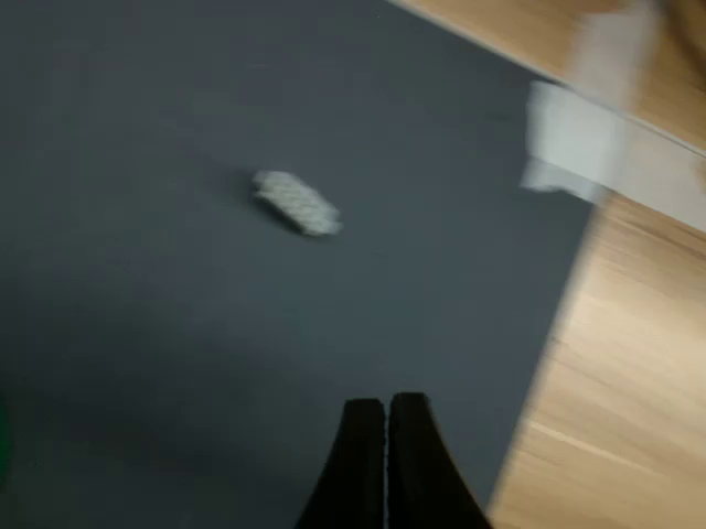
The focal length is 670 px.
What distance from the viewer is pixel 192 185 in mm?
239

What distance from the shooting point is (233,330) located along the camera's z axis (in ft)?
0.800

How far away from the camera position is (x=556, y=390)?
278 mm

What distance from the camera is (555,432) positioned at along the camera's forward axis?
0.278 m

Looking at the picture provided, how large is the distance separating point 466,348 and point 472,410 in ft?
0.082

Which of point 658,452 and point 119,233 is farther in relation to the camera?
point 658,452

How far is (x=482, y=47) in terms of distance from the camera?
267 mm

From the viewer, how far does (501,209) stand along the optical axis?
0.883 feet

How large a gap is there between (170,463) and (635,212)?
21.1 centimetres

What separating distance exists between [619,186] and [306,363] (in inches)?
5.91

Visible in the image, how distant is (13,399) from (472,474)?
171 millimetres

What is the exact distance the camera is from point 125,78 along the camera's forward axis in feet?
0.764

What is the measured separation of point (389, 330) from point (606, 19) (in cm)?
15.8

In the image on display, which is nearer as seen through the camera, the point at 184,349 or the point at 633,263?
the point at 184,349

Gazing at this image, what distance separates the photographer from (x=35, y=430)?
22.9 cm

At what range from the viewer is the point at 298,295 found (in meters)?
0.249

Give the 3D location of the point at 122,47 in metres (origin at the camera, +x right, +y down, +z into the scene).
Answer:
(-0.080, -0.075, 0.233)

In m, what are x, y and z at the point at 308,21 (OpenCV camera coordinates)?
(-0.017, -0.090, 0.249)

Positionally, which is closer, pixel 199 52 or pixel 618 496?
pixel 199 52

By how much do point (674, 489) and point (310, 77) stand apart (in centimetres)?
23.1

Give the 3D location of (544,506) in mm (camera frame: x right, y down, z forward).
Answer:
(78, 99, 277)
